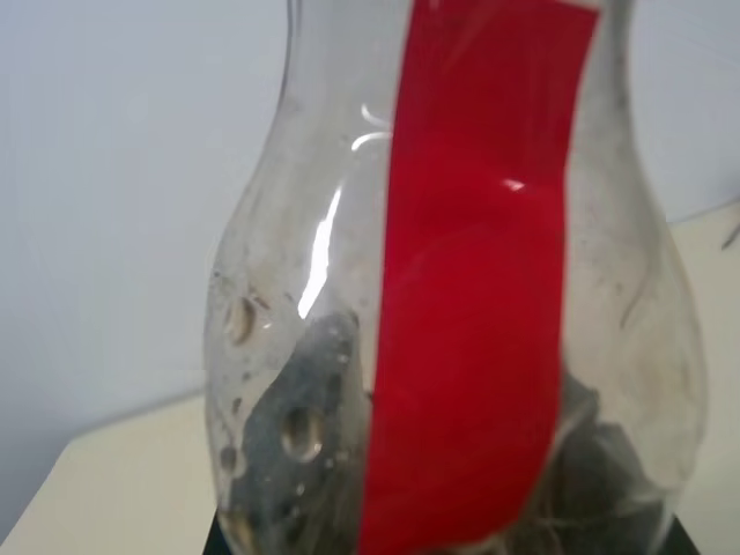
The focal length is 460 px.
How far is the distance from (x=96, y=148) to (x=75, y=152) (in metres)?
0.024

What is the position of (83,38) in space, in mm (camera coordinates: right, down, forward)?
(-301, -250, 463)

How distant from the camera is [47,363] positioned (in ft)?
1.963

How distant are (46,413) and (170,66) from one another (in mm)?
499

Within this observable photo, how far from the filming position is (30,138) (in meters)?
0.494

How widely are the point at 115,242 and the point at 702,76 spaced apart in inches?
30.73

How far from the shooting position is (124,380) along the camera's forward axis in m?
0.620

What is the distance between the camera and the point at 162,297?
23.16 inches

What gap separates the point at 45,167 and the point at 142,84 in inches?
5.84

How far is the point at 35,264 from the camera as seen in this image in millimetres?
555

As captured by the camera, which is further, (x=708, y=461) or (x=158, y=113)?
(x=158, y=113)

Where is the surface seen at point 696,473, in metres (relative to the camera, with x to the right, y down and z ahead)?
(0.218, 0.132, 0.304)

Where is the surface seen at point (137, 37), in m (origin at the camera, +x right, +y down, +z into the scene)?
(-0.247, -0.253, 0.467)

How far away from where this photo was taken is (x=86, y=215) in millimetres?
541

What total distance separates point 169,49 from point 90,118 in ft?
0.389

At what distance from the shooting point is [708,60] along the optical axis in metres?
0.579

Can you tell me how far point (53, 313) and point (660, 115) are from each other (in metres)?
0.834

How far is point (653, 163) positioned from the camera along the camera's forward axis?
61.2cm

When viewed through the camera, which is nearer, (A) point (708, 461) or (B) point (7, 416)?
(A) point (708, 461)

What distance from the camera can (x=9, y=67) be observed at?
1.530ft
